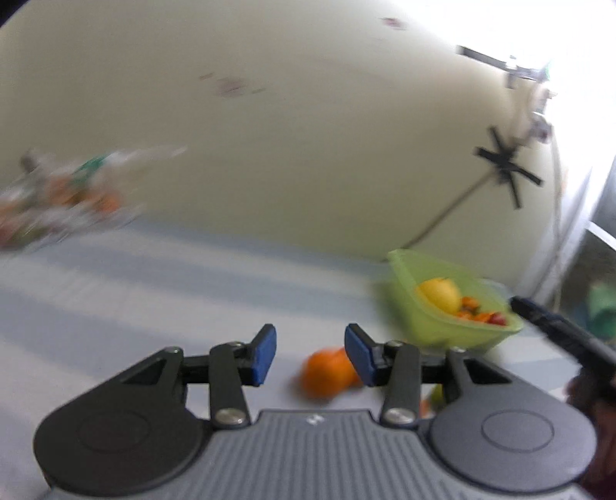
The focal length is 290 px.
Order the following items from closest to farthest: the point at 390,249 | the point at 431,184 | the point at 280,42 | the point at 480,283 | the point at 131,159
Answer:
the point at 280,42
the point at 131,159
the point at 480,283
the point at 431,184
the point at 390,249

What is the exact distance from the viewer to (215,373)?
3.25 inches

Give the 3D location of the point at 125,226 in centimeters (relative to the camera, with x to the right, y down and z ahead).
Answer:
(-26.9, -5.5, 34.3)

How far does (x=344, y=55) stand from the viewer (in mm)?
321

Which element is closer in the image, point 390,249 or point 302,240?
point 302,240

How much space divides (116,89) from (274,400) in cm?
44.4

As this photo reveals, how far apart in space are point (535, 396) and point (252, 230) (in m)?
0.42

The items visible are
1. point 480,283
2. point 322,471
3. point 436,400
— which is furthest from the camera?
point 480,283

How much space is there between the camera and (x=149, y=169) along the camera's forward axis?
0.35 m

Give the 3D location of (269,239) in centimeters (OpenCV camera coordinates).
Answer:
(-7.0, -3.9, 44.6)

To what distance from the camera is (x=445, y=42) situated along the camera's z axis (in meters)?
0.31

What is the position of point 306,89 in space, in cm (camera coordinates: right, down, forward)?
(-1.0, -24.2, 34.1)

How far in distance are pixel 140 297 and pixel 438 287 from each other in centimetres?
32.4

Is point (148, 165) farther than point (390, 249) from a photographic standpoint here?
No

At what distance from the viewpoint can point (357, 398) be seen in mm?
219

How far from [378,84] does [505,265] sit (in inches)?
19.97

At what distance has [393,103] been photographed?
36.7 cm

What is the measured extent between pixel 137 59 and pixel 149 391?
0.43 m

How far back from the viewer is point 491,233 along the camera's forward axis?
525mm

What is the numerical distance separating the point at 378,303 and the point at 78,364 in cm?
33.8

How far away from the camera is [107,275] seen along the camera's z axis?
0.809 ft

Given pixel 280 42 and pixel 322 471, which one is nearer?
pixel 322 471

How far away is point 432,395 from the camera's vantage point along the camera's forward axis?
0.23m
